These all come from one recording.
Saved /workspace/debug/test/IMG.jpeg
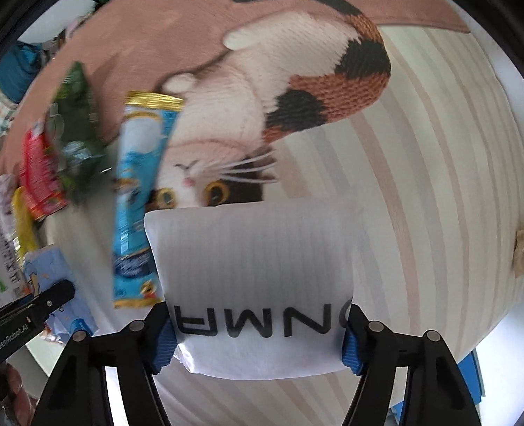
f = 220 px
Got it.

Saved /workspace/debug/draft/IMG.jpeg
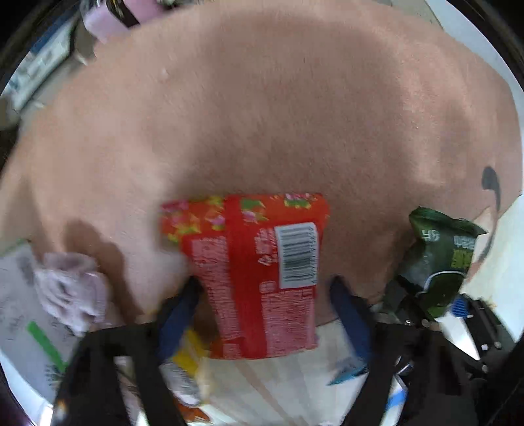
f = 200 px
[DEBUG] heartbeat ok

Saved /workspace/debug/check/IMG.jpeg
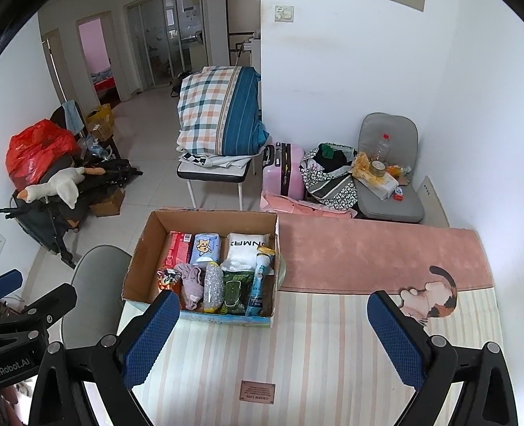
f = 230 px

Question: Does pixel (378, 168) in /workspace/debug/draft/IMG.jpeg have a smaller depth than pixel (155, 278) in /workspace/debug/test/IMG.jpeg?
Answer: Yes.

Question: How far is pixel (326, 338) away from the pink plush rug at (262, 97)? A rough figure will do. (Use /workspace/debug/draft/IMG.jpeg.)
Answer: 0.17 meters.

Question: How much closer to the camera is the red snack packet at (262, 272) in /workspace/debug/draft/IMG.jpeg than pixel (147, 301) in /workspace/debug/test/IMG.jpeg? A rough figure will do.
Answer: 0.03 meters.

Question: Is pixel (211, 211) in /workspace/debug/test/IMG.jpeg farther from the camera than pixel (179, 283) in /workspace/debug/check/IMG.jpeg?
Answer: No.

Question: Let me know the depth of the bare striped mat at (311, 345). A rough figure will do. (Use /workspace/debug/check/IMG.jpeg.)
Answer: 0.45 meters.

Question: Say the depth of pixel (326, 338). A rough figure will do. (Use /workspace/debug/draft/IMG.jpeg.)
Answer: 0.14 meters.

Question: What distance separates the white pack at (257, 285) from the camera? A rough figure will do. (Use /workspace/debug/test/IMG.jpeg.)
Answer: 0.08 meters.

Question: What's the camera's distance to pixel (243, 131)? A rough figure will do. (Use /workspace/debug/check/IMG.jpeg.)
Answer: 1.21 meters.

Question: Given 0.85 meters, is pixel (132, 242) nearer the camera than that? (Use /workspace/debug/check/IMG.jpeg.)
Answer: No.

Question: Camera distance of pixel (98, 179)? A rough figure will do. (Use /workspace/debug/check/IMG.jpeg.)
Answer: 1.57 meters.

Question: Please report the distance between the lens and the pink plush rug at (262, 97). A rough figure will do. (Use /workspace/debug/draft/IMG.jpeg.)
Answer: 0.08 meters.

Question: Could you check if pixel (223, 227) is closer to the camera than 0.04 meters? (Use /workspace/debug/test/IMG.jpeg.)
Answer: No.

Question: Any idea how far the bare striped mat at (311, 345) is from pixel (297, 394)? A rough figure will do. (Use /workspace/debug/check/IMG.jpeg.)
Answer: 0.12 meters.

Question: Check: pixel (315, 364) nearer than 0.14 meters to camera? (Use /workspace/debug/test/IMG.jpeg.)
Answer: Yes.

